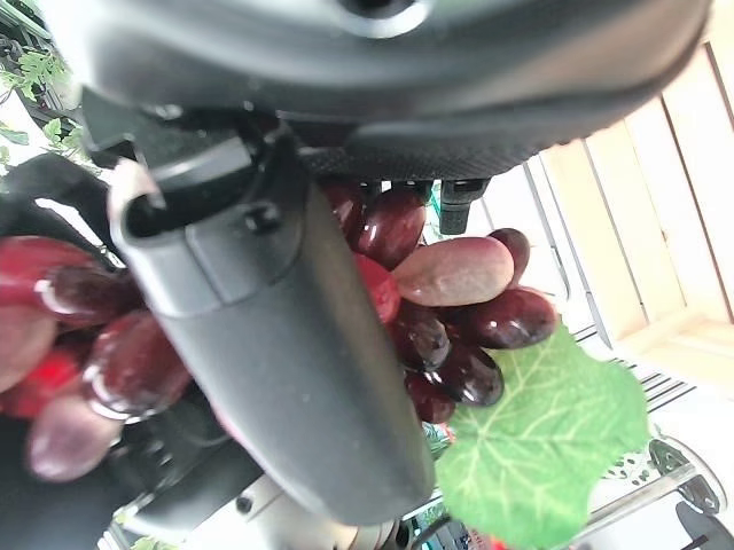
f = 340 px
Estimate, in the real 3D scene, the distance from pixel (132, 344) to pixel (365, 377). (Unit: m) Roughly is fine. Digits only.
0.06
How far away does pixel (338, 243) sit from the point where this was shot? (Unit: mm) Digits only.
63
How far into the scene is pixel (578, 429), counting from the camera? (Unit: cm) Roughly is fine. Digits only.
11
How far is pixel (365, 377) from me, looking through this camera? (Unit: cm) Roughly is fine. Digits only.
7
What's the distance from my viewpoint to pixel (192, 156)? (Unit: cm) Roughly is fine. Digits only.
5
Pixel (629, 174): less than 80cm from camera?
Yes
